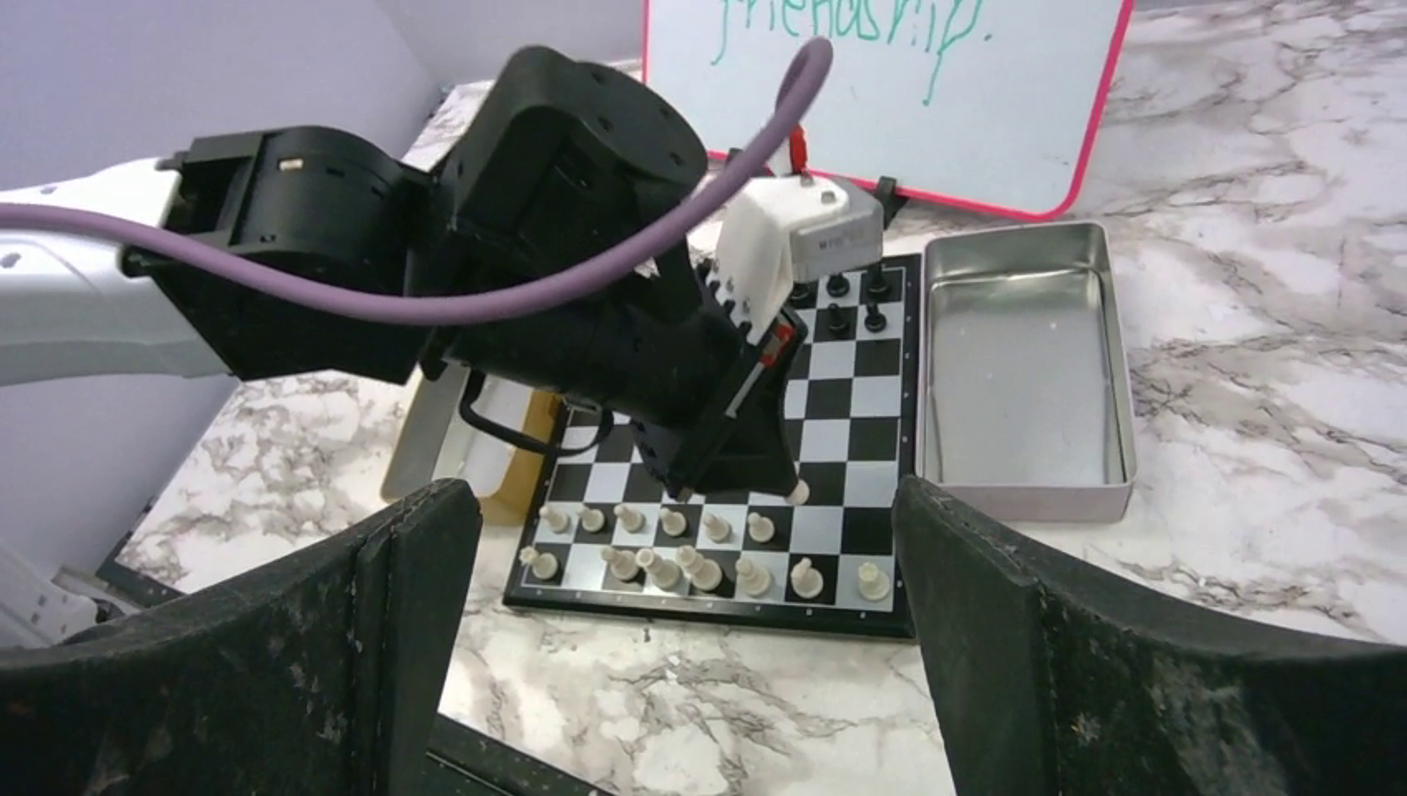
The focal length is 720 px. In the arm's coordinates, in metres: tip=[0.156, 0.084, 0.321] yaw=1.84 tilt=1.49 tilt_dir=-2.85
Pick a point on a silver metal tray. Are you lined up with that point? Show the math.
Silver metal tray: pixel (1022, 368)
Where the gripper would land, going straight down: (891, 746)
Gap right in the image: about 0.120 m
Gap up in the image: about 0.220 m
Image right, in the arm's axes = (cos(yaw), sin(yaw)) = (cos(1.84), sin(1.84)) = (-0.266, 0.964)
Image up, in the arm's axes = (-sin(yaw), cos(yaw)) = (-0.964, -0.266)
Move = gap right * image right + gap up * image up = 0.120 * (-0.266, 0.964) + 0.220 * (-0.964, -0.266) = (-0.244, 0.057) m
Goal = tip + move = (0.156, 0.084) + (-0.244, 0.057) = (-0.088, 0.141) m
Length of the move = sqrt((-0.244)^2 + 0.057^2) = 0.251 m
Lined up (within 0.02 m)? 0.251 >= 0.02, so no
